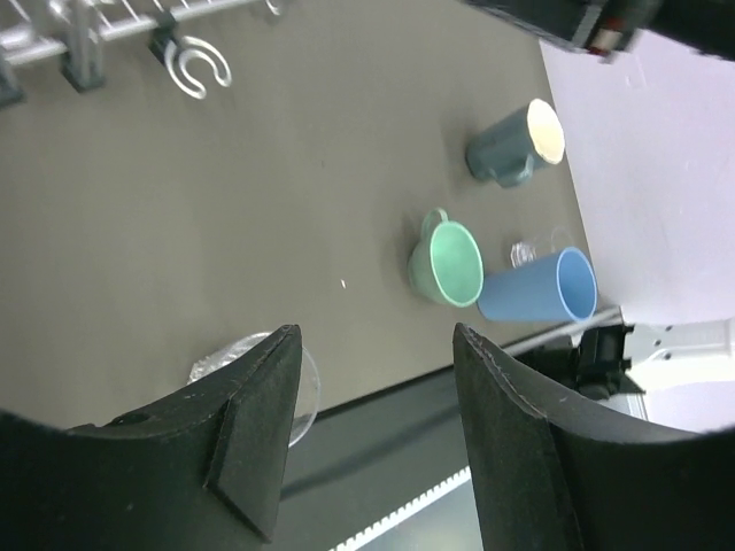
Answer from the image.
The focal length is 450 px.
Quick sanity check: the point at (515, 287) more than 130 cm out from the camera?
No.

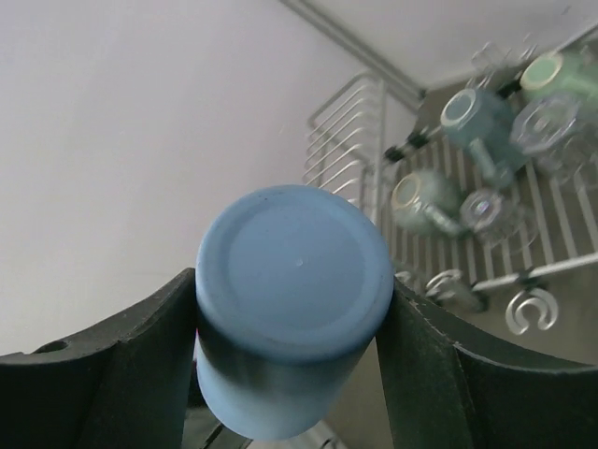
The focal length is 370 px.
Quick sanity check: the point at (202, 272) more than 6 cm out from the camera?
Yes.

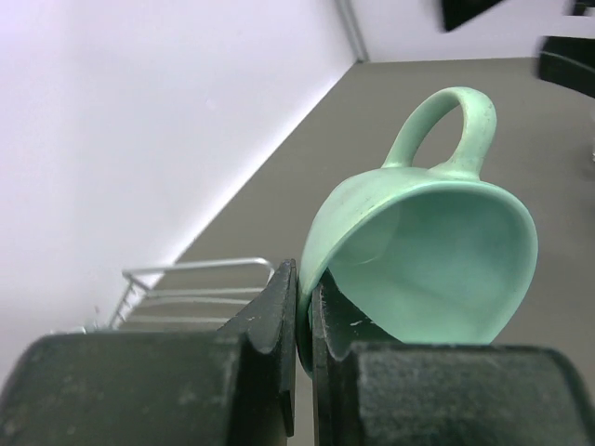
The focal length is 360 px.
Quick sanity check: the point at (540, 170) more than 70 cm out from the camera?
No.

